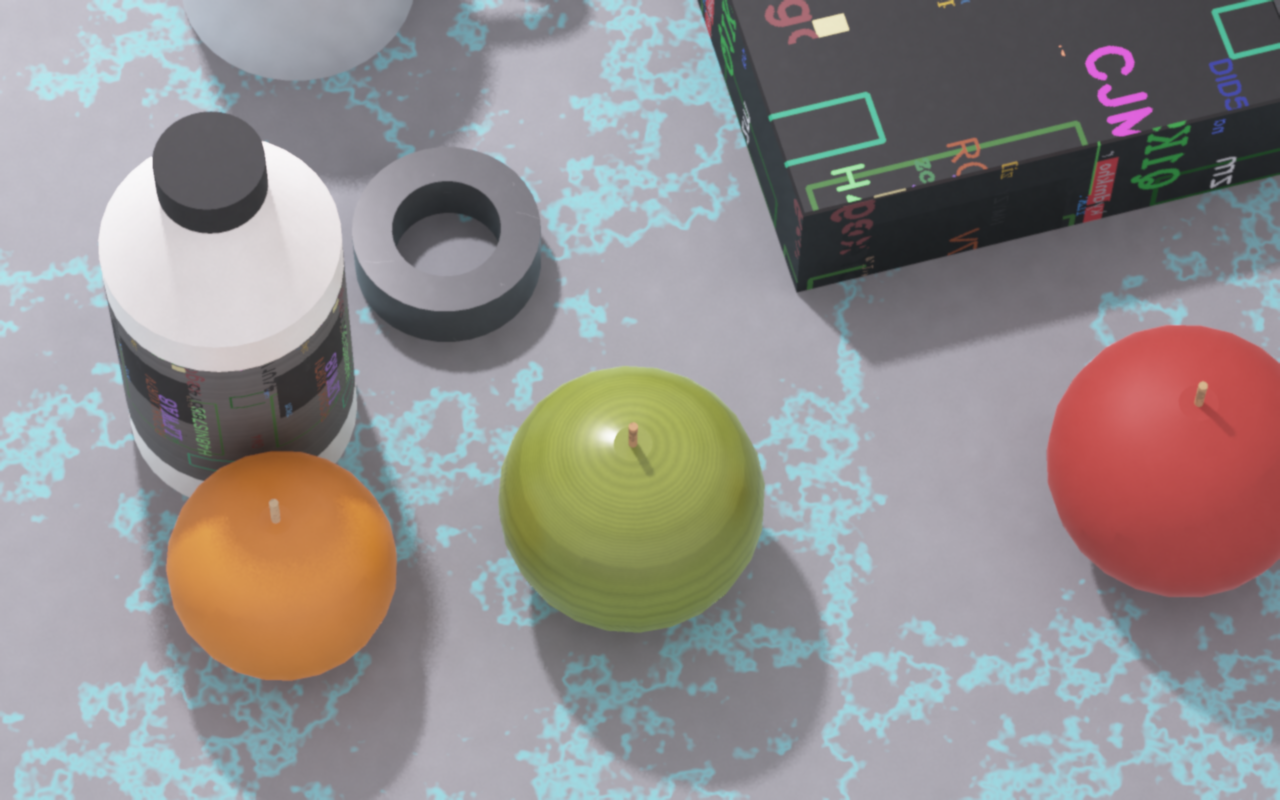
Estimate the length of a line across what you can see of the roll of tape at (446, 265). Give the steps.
True span ≈ 5.9 cm
Edge pixels: (446, 147), (446, 341)
Span in pixels = 341 - 147 = 194 px
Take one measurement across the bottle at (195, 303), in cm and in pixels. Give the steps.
True span ≈ 6.5 cm
Edge pixels: (111, 320), (345, 275)
Span in pixels = √((345 - 111)² + (320 - 275)²) = 238 px
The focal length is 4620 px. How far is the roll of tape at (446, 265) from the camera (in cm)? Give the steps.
Distance from the camera = focal length × true span / span in pixels = 4620 × 5.9 / 194 = 140.5 cm
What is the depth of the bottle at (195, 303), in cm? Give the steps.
Distance from the camera = focal length × true span / span in pixels = 4620 × 6.5 / 238 = 126.2 cm
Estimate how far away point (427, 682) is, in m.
1.305
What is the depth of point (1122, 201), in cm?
137.0
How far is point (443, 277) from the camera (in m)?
1.343
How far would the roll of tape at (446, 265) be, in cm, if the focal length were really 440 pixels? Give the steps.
Distance from the camera = focal length × true span / span in pixels = 440 × 5.9 / 194 = 13.4 cm
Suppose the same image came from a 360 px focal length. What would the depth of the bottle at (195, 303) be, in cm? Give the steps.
Distance from the camera = focal length × true span / span in pixels = 360 × 6.5 / 238 = 9.8 cm
